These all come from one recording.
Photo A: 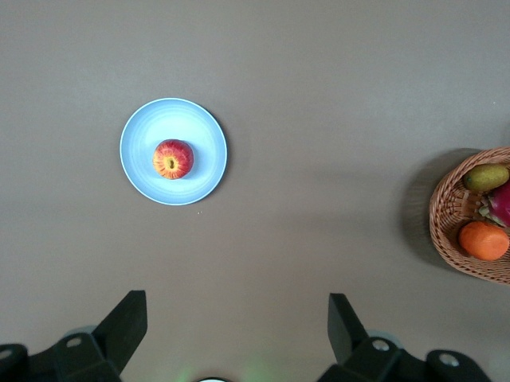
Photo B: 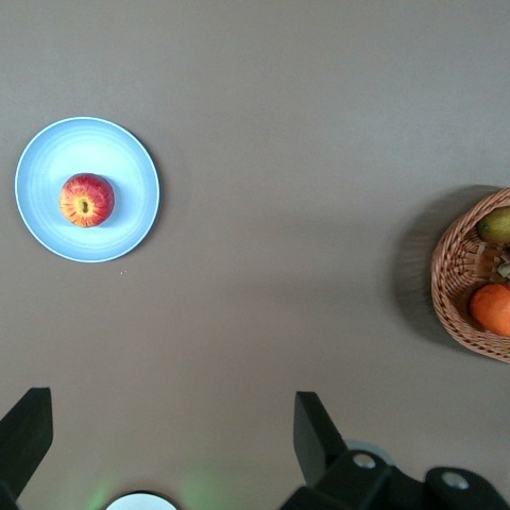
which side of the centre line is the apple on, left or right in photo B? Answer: left
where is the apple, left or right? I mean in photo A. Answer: left
